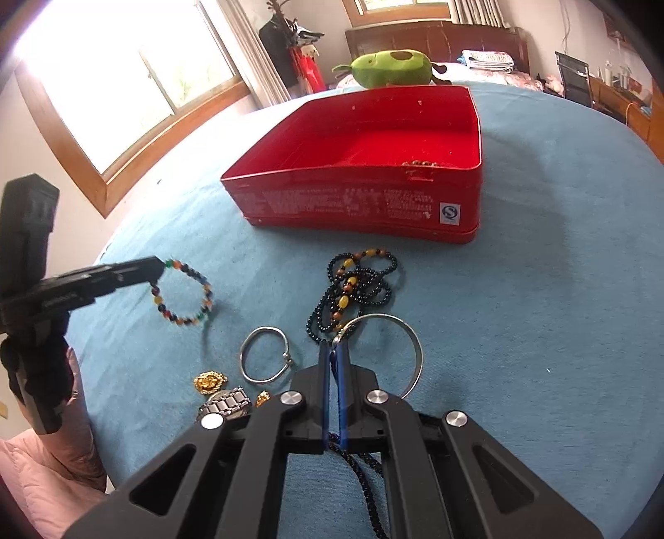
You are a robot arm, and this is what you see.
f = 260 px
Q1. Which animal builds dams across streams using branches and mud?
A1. The beaver

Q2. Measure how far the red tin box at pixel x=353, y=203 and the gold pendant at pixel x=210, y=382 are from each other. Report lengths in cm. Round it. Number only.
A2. 19

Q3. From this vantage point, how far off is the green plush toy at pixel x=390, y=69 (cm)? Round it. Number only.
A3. 38

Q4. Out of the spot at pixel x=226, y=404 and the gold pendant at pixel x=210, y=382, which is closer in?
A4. spot at pixel x=226, y=404

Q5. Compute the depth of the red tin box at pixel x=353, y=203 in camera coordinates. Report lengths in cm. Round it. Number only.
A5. 20

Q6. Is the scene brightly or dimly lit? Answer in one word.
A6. Brightly

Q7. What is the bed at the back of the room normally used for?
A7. It is normally used for sleeping or resting.

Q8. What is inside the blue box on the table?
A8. The box is red, not blue; a few small beads are visible inside.

